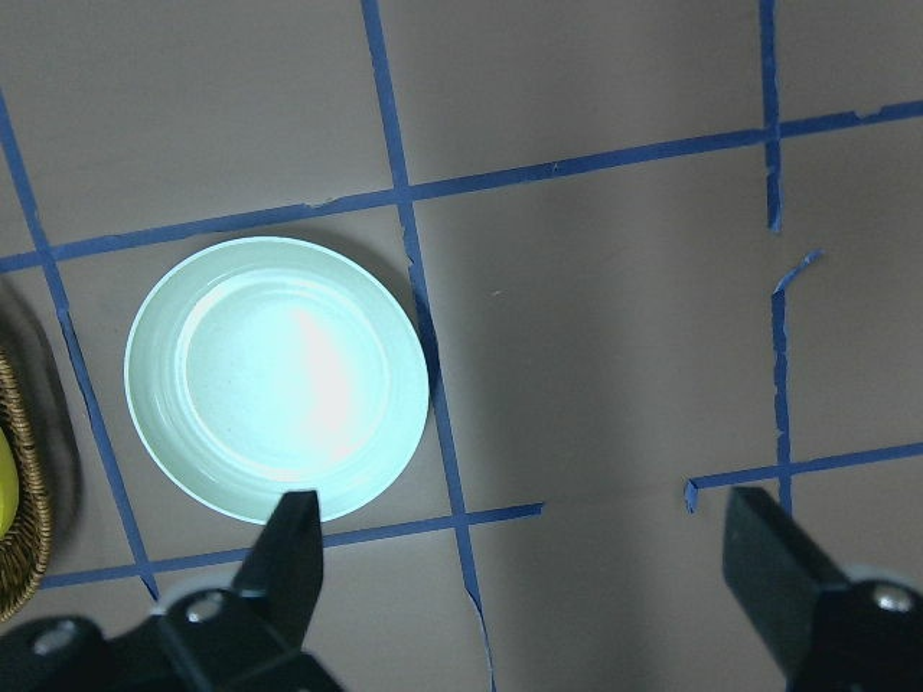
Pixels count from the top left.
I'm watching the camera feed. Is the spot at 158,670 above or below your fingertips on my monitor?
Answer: Below
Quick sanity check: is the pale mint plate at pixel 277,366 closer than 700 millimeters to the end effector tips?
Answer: Yes
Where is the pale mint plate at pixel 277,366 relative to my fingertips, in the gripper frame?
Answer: Left: 150 millimeters, down: 39 millimeters, forward: 293 millimeters
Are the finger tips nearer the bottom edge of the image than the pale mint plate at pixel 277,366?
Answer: Yes
